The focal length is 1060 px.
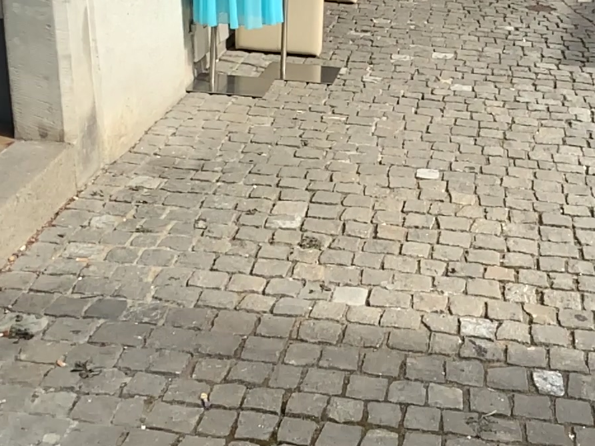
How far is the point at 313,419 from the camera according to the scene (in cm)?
250

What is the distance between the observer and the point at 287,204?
11.9 feet

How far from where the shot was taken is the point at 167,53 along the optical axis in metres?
4.42

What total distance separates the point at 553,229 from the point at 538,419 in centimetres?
112

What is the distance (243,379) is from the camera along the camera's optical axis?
2638mm

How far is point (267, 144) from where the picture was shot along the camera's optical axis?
4.16 m

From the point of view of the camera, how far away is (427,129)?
443 cm

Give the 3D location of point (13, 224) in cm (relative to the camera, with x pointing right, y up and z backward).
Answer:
(-83, 0, -319)

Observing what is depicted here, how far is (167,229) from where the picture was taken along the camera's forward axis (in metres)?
3.41

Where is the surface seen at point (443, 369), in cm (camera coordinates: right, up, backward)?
(37, -37, -271)

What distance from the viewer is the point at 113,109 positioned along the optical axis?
152 inches

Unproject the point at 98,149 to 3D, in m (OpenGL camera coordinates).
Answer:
(-0.69, 0.26, -3.77)

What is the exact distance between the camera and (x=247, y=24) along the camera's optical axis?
4.67 m
